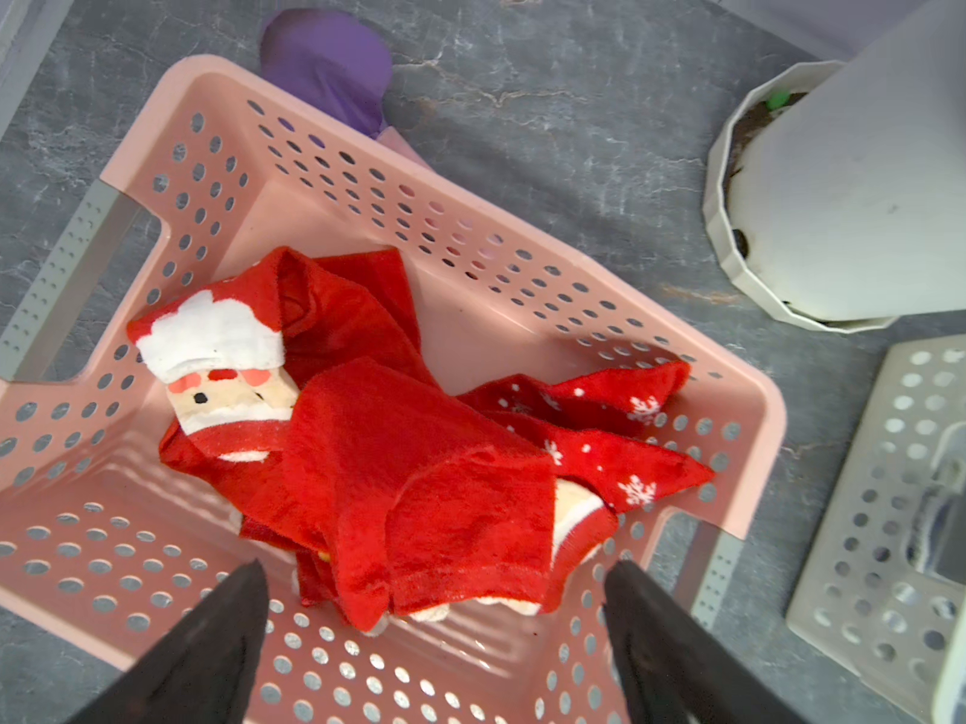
Question: Which side would I find the pink basket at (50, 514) on relative to my fingers, left or right?
Answer: left

Question: How far ahead, along the approach direction, is the pink basket from the gripper fingers? (in centimetres)
Answer: around 7.5 cm

